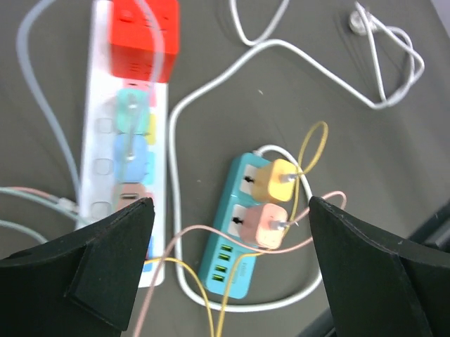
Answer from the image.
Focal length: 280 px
**Closer to the gripper's fingertips: the yellow plug @ (271, 189) or the teal power strip?**
The yellow plug

**Quick check: is the peach-coloured plug @ (256, 232) to the left of the end effector? Answer yes or no.**
No

